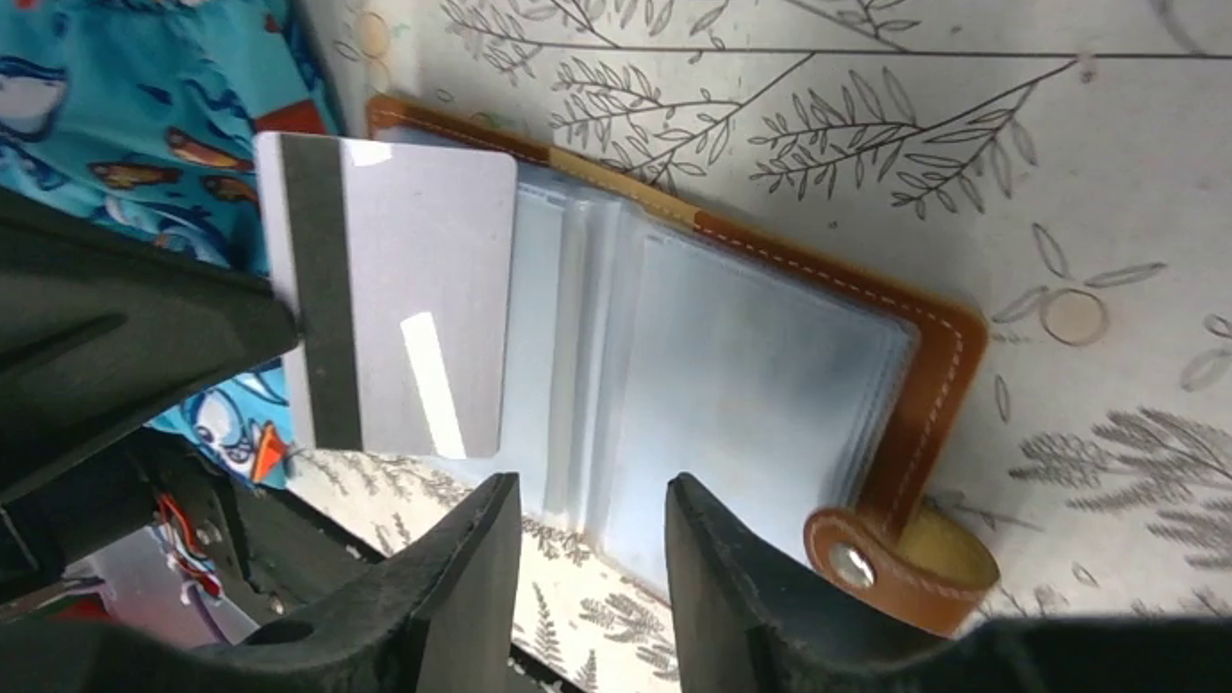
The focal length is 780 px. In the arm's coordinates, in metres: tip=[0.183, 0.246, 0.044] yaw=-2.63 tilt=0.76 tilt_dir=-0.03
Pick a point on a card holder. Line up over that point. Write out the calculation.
Card holder: at (777, 384)
Where the gripper would land: (679, 423)
Error right in the image ≈ 0.021 m
Error up in the image ≈ 0.016 m
Image right, in the arm's axes = (cos(yaw), sin(yaw)) = (cos(-2.63), sin(-2.63)) = (-0.872, -0.490)
Image up, in the arm's axes = (-sin(yaw), cos(yaw)) = (0.490, -0.872)
Move = error right * image right + error up * image up = 0.021 * (-0.872, -0.490) + 0.016 * (0.490, -0.872) = (-0.010, -0.024) m
New position = tip + move = (0.183, 0.246) + (-0.010, -0.024) = (0.173, 0.222) m
Length of the move = sqrt((-0.010)^2 + (-0.024)^2) = 0.026 m
Lined up before moving (within 0.02 m)? 0.026 >= 0.02, so no
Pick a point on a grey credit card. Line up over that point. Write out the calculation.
Grey credit card: at (411, 313)
Where the gripper would land: (679, 423)
Error right in the image ≈ -0.063 m
Error up in the image ≈ 0.016 m
Image right, in the arm's axes = (cos(yaw), sin(yaw)) = (cos(-2.63), sin(-2.63)) = (-0.872, -0.490)
Image up, in the arm's axes = (-sin(yaw), cos(yaw)) = (0.490, -0.872)
Move = error right * image right + error up * image up = -0.063 * (-0.872, -0.490) + 0.016 * (0.490, -0.872) = (0.063, 0.017) m
New position = tip + move = (0.183, 0.246) + (0.063, 0.017) = (0.246, 0.263) m
Length of the move = sqrt(0.063^2 + 0.017^2) = 0.065 m
Lined up before moving (within 0.02 m)? 0.065 >= 0.02, so no
